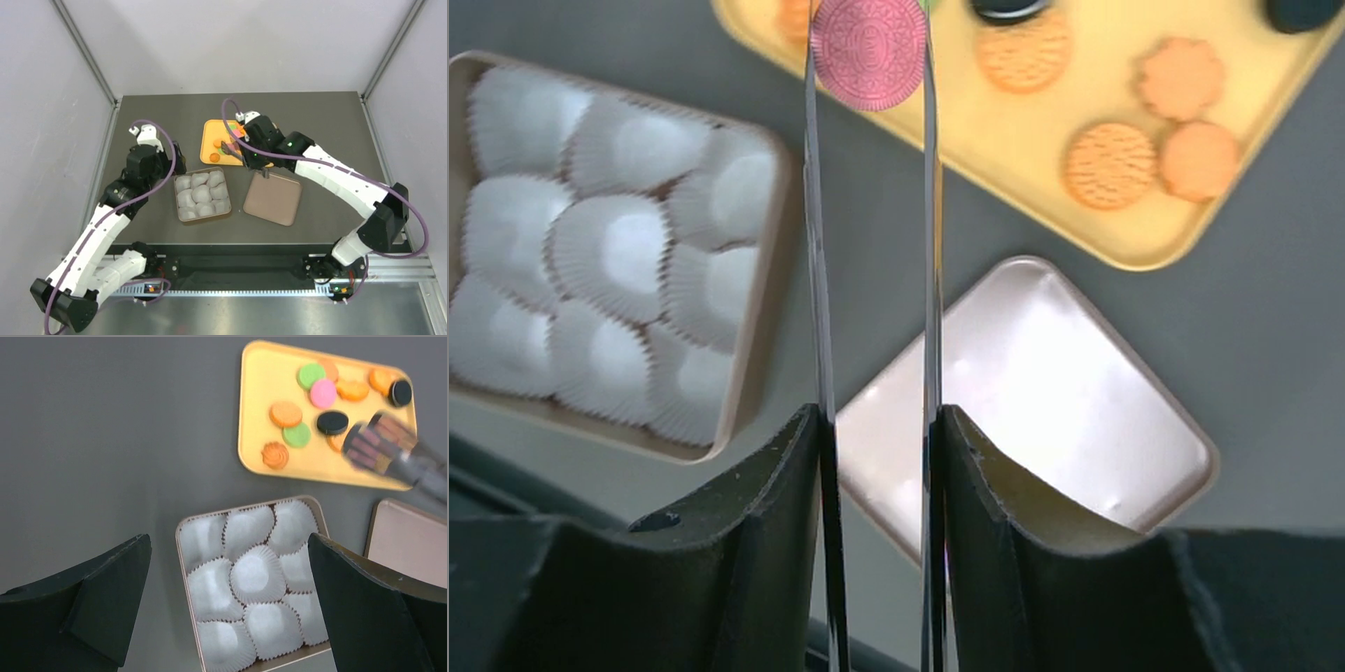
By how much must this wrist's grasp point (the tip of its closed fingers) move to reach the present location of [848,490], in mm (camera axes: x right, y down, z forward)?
(-27, 77, 206)

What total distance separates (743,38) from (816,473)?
276mm

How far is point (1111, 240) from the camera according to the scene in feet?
1.042

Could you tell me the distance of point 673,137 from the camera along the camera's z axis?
0.302 meters

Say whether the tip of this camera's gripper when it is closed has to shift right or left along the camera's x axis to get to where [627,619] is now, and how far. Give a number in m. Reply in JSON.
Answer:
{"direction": "left", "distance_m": 0.018}

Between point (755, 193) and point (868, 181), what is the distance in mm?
66

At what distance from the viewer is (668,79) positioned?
12.53 inches

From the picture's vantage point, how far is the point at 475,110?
303 mm

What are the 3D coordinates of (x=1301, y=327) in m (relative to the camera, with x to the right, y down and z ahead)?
(0.238, -0.008, 0.320)

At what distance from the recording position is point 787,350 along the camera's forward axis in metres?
0.344

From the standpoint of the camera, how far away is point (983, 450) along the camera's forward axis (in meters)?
0.107

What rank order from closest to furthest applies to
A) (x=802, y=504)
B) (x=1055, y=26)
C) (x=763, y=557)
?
1. (x=763, y=557)
2. (x=802, y=504)
3. (x=1055, y=26)

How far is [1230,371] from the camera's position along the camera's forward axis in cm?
32.7

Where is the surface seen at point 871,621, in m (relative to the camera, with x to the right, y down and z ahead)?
(-0.018, 0.191, 0.372)

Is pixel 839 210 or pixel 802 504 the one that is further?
pixel 839 210

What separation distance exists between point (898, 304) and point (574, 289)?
0.628 feet

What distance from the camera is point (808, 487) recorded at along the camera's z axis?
0.364 ft

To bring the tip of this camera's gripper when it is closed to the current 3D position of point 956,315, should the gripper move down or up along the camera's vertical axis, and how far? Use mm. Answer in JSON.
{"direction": "up", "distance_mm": 35}

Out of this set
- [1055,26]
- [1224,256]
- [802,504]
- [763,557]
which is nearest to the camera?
[763,557]

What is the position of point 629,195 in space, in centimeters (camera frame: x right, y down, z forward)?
(-15.2, -8.3, 30.9)

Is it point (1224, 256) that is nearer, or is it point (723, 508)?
point (723, 508)

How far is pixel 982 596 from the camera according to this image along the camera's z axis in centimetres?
8.6

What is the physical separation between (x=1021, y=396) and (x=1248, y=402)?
13.7cm

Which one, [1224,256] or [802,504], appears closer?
[802,504]

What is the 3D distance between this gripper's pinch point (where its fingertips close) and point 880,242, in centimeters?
19.6

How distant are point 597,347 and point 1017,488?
31.8 centimetres

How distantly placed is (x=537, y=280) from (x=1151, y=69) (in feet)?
1.208
